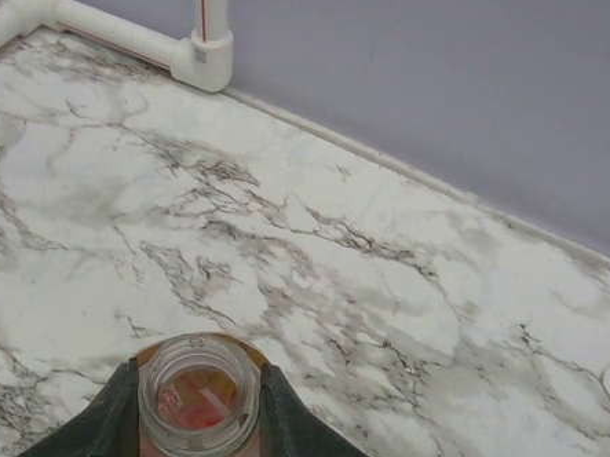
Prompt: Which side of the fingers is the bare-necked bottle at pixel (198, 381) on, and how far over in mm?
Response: Best guess: 2 mm to the left.

